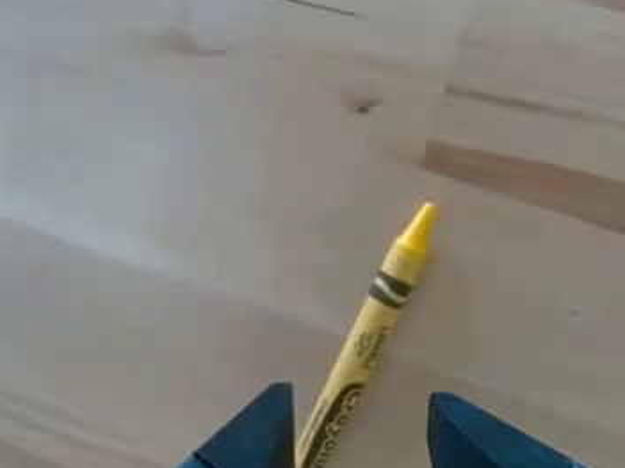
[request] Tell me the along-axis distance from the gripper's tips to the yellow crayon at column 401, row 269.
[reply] 3.3 cm.
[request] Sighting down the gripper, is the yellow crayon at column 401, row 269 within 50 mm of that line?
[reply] Yes.
